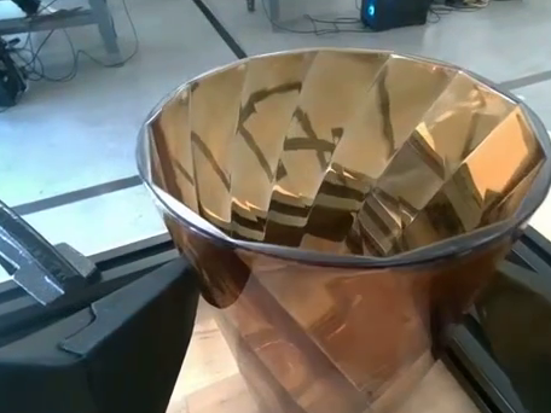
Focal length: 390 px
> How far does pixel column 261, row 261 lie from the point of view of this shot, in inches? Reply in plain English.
Around 3.0 in.
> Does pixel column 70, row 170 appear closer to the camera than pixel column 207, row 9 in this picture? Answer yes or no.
yes
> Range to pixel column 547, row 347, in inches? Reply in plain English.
2.9 in, roughly.
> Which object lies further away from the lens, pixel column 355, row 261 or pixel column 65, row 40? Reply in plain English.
Farther: pixel column 65, row 40
